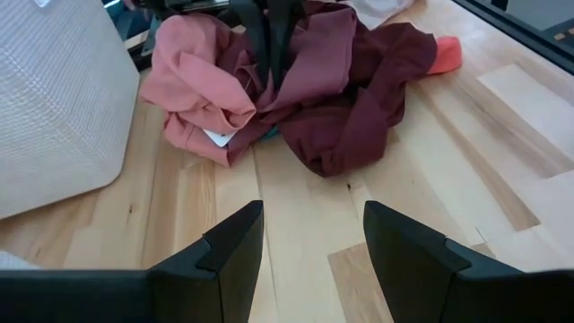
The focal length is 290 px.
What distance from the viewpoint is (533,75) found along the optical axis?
240 millimetres

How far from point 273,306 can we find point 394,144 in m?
0.160

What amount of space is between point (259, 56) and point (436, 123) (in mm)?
167

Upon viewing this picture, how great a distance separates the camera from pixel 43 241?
0.324 m

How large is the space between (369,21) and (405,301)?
1.148 ft

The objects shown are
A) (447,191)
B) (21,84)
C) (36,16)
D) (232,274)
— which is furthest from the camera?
(36,16)

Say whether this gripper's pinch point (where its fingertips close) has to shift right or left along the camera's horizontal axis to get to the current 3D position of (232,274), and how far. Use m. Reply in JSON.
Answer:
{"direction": "left", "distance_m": 0.023}

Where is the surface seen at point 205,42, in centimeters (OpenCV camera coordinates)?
(-8.0, -11.6, 27.6)

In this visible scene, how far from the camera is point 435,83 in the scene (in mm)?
271

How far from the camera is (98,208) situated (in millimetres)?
329

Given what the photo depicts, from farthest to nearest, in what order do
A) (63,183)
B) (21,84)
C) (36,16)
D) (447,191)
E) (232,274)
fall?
(63,183) → (36,16) → (21,84) → (447,191) → (232,274)

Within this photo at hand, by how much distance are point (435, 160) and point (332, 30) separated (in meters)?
0.160

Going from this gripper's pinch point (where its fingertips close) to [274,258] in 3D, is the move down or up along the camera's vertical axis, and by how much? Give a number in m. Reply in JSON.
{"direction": "down", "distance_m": 0.053}

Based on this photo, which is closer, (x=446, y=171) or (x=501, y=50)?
(x=446, y=171)

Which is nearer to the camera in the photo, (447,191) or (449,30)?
(447,191)

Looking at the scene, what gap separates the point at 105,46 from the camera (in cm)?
39.4

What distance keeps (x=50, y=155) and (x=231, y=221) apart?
0.985ft

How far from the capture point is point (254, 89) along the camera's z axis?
26.5 cm

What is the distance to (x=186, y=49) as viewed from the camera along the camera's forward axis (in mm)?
273

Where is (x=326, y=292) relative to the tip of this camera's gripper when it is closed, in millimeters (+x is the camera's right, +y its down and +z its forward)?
(15, 67, 85)

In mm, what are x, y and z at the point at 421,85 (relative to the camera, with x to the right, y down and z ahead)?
(126, -75, 275)

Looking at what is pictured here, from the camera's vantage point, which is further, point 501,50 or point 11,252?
point 11,252

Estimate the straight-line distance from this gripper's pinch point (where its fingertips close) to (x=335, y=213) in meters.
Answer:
0.122

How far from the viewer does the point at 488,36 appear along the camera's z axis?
0.285m

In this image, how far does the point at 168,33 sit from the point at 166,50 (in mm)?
21

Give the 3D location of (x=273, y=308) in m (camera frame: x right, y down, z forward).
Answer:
(-0.011, 0.099, 0.200)

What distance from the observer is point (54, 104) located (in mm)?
262
